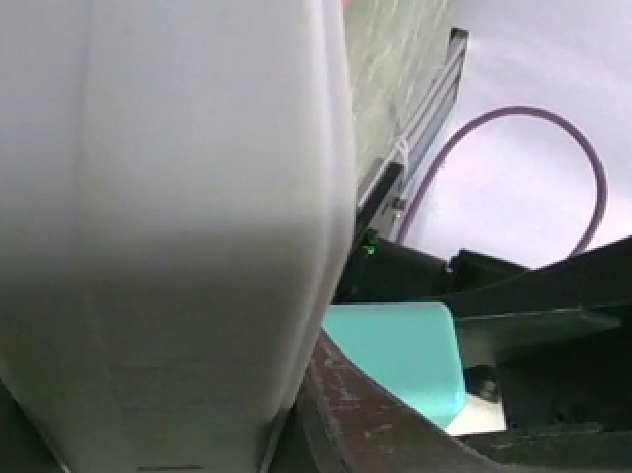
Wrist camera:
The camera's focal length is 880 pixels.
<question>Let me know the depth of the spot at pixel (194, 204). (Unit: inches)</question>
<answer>2.4 inches</answer>
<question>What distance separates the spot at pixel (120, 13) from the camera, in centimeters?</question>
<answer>6.3 centimeters</answer>
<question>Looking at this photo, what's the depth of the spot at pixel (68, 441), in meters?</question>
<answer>0.101 meters</answer>
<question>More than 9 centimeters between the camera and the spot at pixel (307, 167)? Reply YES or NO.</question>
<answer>NO</answer>
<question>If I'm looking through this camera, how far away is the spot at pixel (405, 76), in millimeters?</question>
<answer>627 millimeters</answer>
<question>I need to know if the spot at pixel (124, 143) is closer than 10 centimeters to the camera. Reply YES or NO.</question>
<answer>YES</answer>
